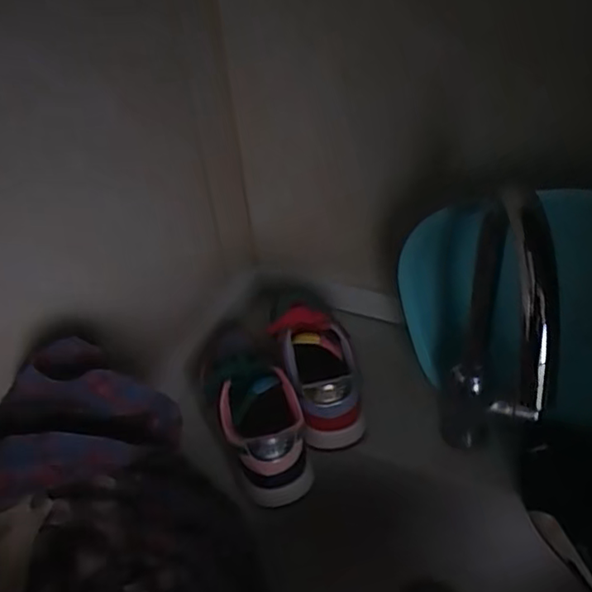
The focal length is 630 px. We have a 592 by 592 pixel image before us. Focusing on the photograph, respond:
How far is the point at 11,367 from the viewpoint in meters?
0.53

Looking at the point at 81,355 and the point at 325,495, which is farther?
the point at 325,495

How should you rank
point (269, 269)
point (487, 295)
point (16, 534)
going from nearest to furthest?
point (16, 534)
point (487, 295)
point (269, 269)

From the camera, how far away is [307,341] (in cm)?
70.2

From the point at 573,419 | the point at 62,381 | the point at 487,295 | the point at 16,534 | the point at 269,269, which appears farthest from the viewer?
the point at 269,269

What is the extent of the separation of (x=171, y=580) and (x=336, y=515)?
236 mm

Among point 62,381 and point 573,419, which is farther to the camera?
point 573,419

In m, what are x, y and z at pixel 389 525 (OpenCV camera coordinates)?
(0.105, 0.258, 0.711)

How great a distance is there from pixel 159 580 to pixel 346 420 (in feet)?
0.82

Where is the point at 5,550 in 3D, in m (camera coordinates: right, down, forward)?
(-0.205, 0.180, 0.446)

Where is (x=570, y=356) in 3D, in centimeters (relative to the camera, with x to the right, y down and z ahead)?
(28.6, 6.3, 65.8)

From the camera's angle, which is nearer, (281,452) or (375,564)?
(281,452)

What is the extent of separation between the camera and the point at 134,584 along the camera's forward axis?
1.646 ft

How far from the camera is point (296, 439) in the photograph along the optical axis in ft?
2.05

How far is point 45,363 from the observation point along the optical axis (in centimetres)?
51.8

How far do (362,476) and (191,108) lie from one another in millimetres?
434

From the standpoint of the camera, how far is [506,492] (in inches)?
27.05

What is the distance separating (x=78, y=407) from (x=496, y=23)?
571 mm

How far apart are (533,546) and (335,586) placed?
0.752 feet

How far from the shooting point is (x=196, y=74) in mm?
572

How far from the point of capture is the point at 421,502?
27.63 inches

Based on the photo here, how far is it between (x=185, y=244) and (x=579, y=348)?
0.54m

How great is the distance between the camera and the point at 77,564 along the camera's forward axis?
1.569 feet
